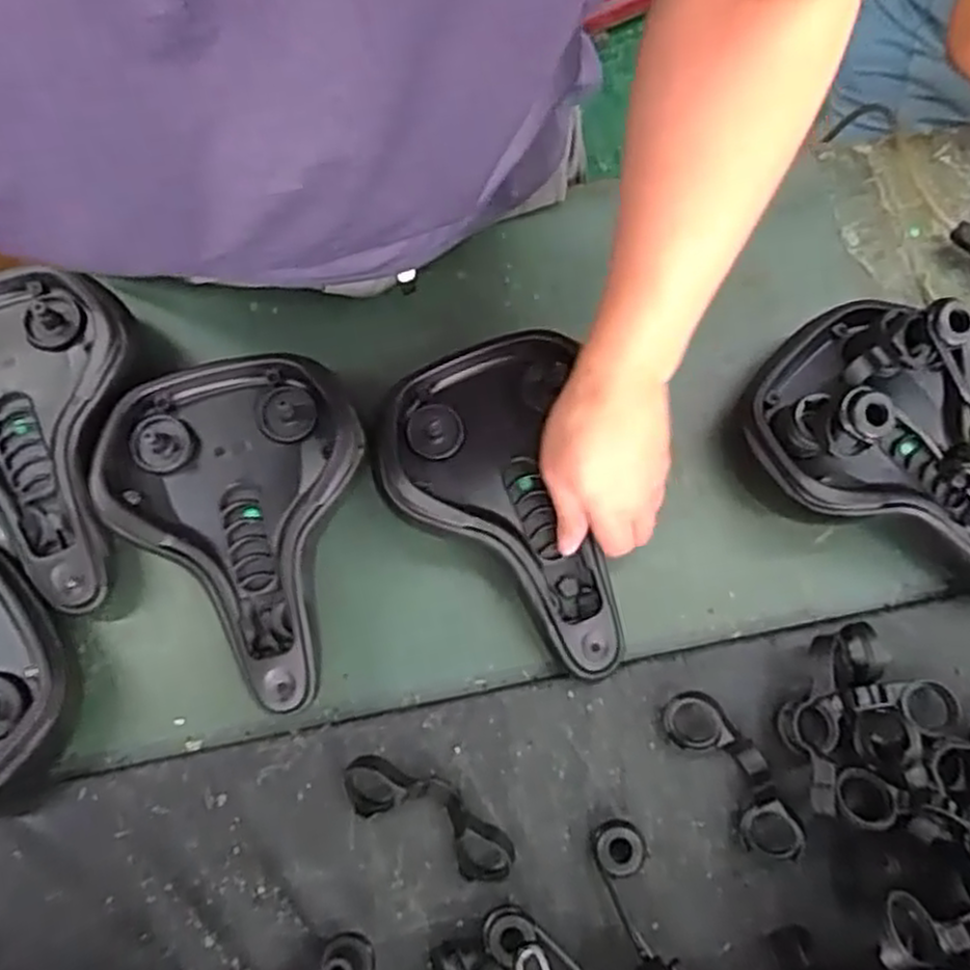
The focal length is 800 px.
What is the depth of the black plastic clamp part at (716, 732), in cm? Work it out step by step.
Endpoints: (677, 694), (795, 859)
Physical size ≈ 14.0 cm
Size in the image = √((795 - 677)² + (859 - 694)²) = 203 px
Distance = focal length × physical size / size in the image = 800 × 14.0 / 203 = 55.2 cm
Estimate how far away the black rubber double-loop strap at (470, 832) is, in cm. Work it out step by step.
Endpoints: (347, 766), (513, 863)
Physical size ≈ 12.9 cm
Size in the image = √((513 - 347)² + (863 - 766)²) = 192 px
Distance = focal length × physical size / size in the image = 800 × 12.9 / 192 = 53.8 cm
